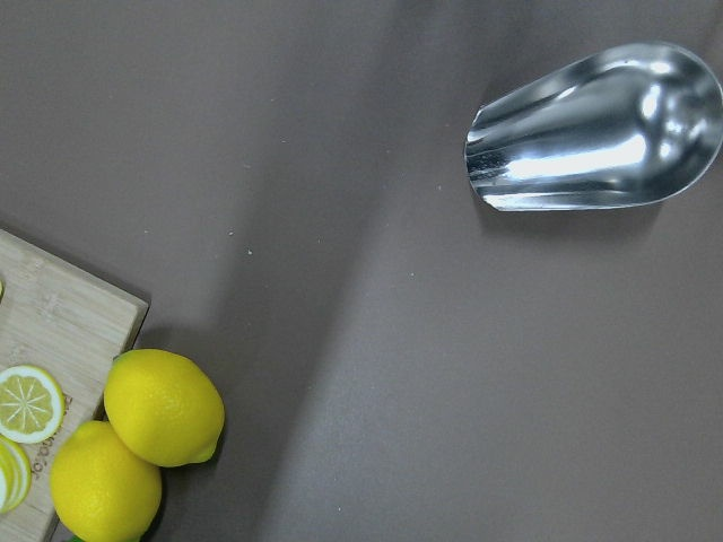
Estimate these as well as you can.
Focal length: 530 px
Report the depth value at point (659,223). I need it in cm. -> 36.8 cm.
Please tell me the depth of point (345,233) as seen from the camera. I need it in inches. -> The camera is 15.2 in from point (345,233).
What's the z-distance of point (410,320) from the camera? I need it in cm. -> Depth: 38.6 cm.
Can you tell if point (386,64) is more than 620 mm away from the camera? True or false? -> false
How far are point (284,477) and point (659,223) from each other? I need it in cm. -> That's roughly 33.0 cm.
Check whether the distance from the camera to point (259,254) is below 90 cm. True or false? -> true
